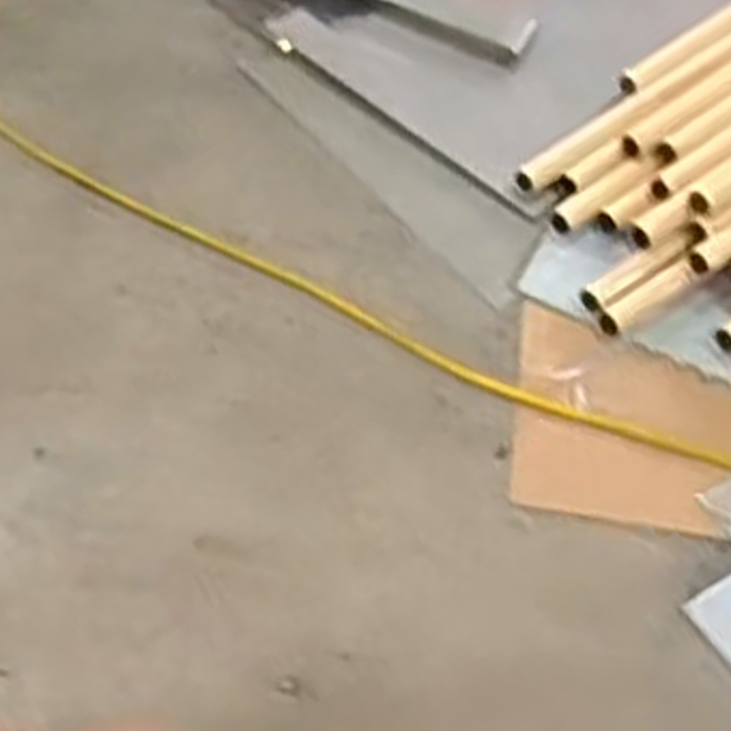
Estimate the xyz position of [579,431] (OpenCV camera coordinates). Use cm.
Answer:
(18.1, 5.6, 120.4)

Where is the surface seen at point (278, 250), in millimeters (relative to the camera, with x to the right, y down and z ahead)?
(-84, -111, 1349)

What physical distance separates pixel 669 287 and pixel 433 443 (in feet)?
0.906

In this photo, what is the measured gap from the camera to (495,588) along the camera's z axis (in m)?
1.136

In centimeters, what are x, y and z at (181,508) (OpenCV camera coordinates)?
(-15.0, 11.6, 114.4)

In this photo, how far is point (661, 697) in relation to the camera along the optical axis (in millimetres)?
1095

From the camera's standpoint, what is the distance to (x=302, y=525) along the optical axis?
115.3 cm

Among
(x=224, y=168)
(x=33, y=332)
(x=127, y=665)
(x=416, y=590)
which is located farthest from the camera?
(x=224, y=168)

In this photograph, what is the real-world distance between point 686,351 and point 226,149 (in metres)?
0.490

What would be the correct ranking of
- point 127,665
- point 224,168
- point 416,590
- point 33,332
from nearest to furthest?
point 127,665, point 416,590, point 33,332, point 224,168

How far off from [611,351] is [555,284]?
83 mm

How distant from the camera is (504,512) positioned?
1169 mm

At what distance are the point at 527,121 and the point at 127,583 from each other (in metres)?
0.659

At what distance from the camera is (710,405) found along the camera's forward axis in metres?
1.245

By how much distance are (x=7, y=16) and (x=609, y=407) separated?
0.731 metres

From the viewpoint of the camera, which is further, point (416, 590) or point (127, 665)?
point (416, 590)

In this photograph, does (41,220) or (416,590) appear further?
(41,220)

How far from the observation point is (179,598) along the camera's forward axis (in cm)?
106.8

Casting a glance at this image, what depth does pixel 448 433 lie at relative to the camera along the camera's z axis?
3.939 feet

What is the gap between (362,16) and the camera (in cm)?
145.5

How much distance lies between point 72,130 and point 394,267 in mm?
355

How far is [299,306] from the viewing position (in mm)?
1251
